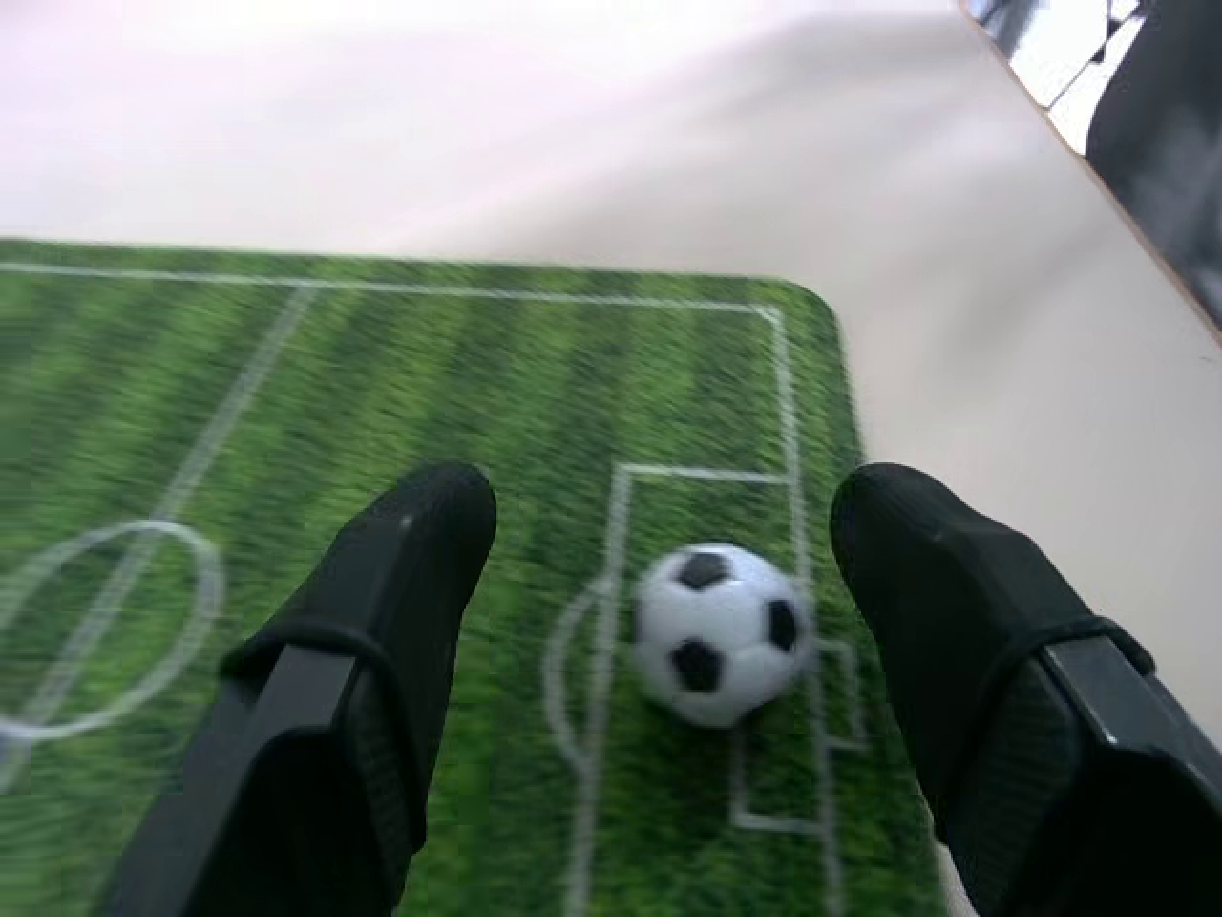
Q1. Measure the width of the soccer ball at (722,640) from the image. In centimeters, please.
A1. 2.4 cm

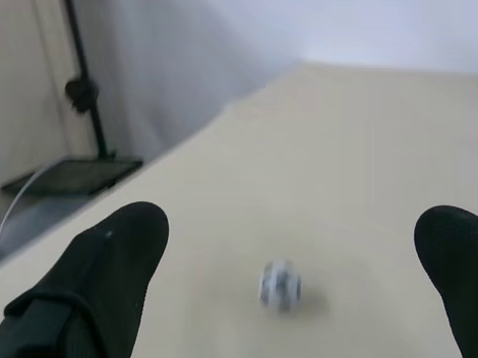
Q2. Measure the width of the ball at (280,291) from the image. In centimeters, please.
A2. 2.1 cm

